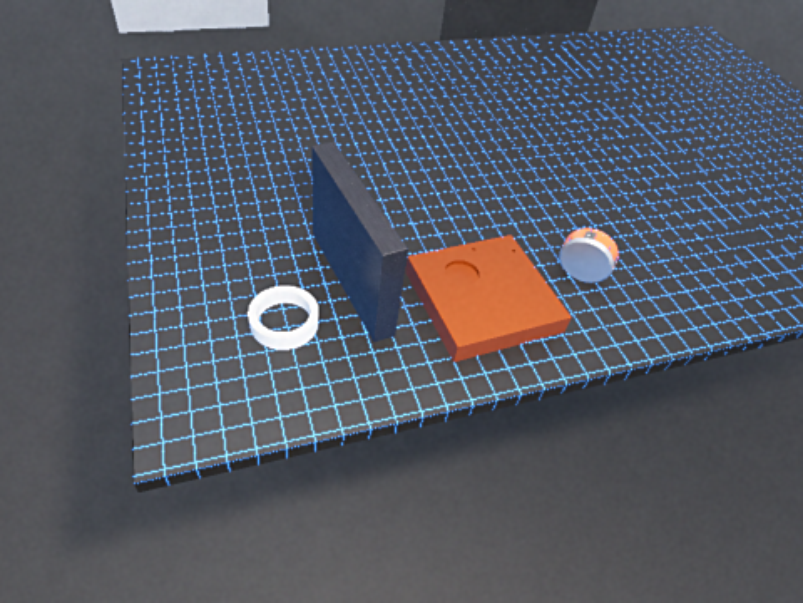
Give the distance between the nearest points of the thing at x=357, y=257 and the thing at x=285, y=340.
2 inches
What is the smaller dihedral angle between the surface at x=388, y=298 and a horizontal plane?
90°
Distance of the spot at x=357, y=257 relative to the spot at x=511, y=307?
9 inches
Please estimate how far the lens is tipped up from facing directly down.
42°
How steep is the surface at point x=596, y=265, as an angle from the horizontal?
90°
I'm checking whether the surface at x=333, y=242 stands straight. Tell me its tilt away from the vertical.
0°
